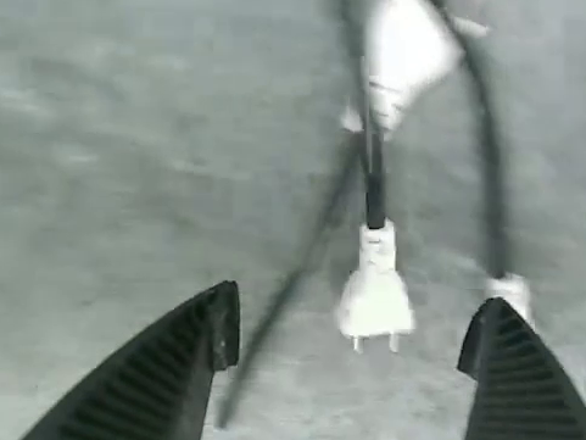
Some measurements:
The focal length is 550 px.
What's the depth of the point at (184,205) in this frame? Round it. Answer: Roughly 17 cm
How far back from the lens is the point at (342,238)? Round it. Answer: Roughly 18 cm
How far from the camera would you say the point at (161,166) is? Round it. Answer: Roughly 16 cm
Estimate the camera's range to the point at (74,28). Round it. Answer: Roughly 14 cm
